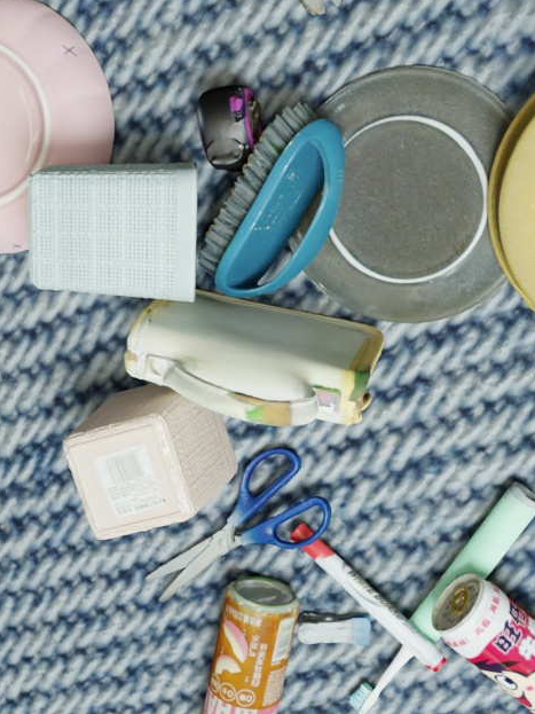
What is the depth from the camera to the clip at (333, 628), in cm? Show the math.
Edge pixels: (296, 627), (371, 629)
Real span across the view ≈ 5.8 cm
Span in pixels = √((371 − 296)² + (629 − 627)²) = 75 px
Focal length ≈ 1050 px
Depth = focal length × real span ÷ span in pixels = 1050 × 5.8 ÷ 75 = 81.2 cm
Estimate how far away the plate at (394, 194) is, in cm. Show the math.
Edge pixels: (407, 66), (407, 322)
Real span across the view ≈ 17.7 cm
Span in pixels = 322 − 66 = 256 px
Depth = focal length × real span ÷ span in pixels = 1050 × 17.7 ÷ 256 = 72.6 cm
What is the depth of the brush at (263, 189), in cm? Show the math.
Edge pixels: (331, 120), (233, 296)
Real span across the view ≈ 13.7 cm
Span in pixels = √((331 − 233)² + (296 − 120)²) = 201 px
Depth = focal length × real span ÷ span in pixels = 1050 × 13.7 ÷ 201 = 71.6 cm
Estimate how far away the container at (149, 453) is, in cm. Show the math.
Edge pixels: (74, 483), (227, 431)
Real span across the view ≈ 11.7 cm
Span in pixels = √((227 − 74)² + (483 − 431)²) = 162 px
Depth = focal length × real span ÷ span in pixels = 1050 × 11.7 ÷ 162 = 75.8 cm
